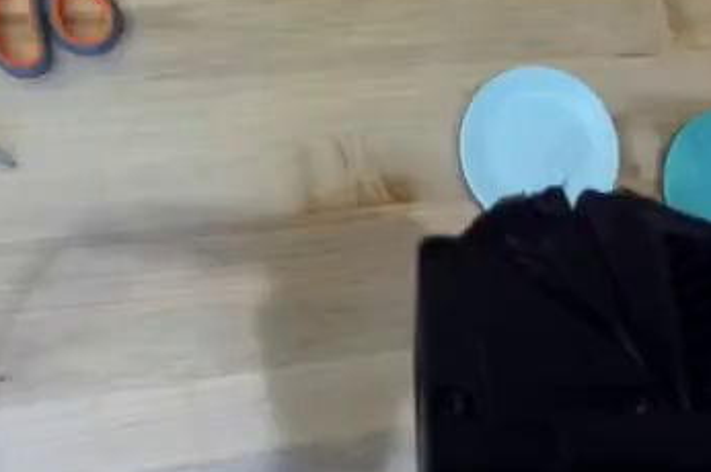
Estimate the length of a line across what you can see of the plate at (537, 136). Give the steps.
Real span ≈ 11.1 cm
Edge pixels: (461, 141), (615, 130)
Apparent span = √((615 − 461)² + (141 − 130)²) = 154 px
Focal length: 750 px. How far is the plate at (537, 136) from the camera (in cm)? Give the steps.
Distance = focal length × real span / apparent span = 750 × 11.1 / 154 = 54.1 cm
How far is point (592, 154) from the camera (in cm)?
51.8
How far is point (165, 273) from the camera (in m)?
0.45
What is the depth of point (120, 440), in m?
0.43
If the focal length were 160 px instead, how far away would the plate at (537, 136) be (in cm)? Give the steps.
Distance = focal length × real span / apparent span = 160 × 11.1 / 154 = 11.5 cm
